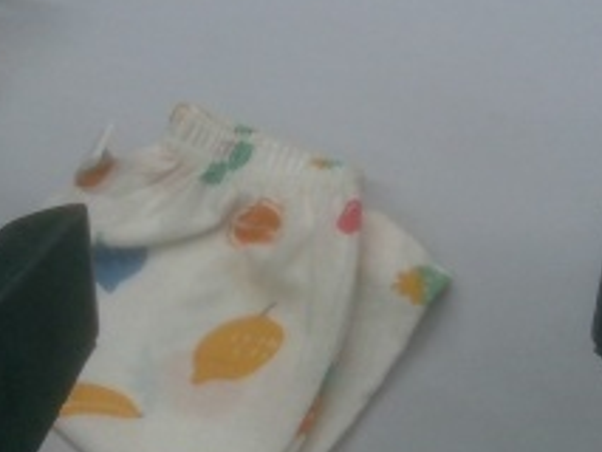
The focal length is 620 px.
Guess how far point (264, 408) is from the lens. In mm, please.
199 millimetres
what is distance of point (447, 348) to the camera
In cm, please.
21.6 centimetres
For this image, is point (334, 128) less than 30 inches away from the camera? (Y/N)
Y
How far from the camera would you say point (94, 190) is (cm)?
26.7 centimetres
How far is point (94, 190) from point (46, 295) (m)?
0.202 metres
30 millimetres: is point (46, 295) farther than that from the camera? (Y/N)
Y
